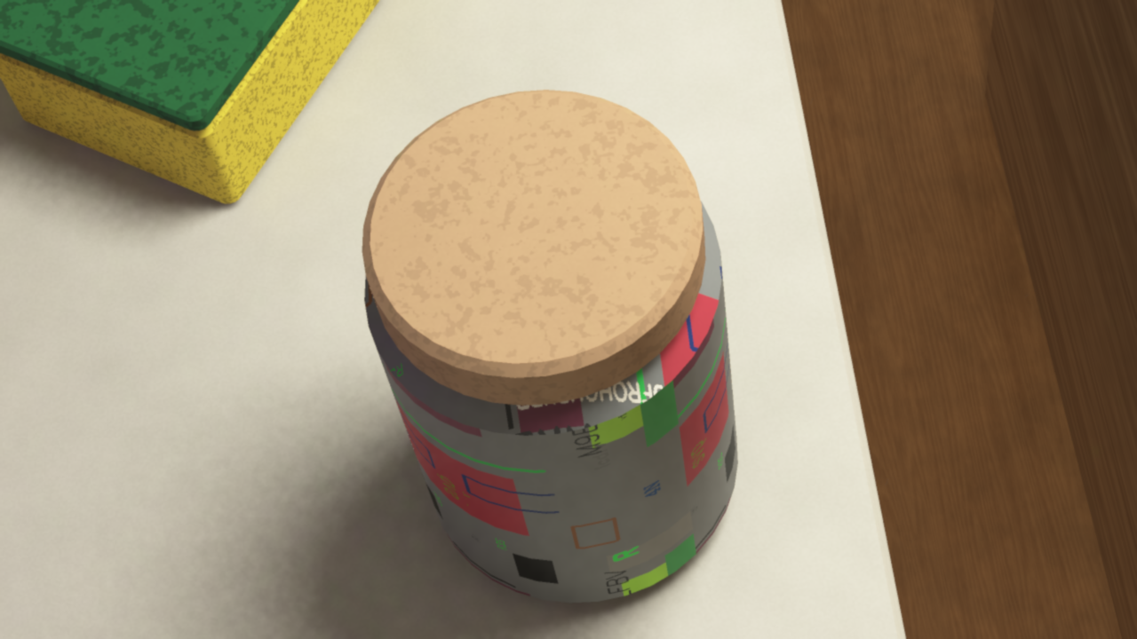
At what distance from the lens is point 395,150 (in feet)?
1.874

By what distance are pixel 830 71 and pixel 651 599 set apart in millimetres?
1289

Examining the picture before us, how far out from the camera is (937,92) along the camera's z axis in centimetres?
172.2

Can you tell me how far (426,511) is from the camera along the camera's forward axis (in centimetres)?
51.5

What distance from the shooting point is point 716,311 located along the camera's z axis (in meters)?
0.433

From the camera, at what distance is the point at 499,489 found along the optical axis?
0.447 m

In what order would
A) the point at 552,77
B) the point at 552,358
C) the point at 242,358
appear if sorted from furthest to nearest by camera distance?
the point at 552,77 → the point at 242,358 → the point at 552,358

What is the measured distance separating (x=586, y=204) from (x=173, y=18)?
0.566 ft

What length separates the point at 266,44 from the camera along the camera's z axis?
0.549m

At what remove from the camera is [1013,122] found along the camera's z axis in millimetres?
1605

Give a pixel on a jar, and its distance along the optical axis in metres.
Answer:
[556,341], 0.409 metres

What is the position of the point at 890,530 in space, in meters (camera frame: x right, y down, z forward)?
(0.229, 0.150, 1.533)

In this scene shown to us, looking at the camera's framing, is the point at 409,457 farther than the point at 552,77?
No

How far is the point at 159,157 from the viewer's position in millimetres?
562

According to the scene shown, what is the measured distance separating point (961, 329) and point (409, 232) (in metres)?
1.228

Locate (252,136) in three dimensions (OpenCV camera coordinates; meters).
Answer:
(-0.082, -0.048, 0.560)

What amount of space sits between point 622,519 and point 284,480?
0.103 meters

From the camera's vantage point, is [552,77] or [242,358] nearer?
[242,358]
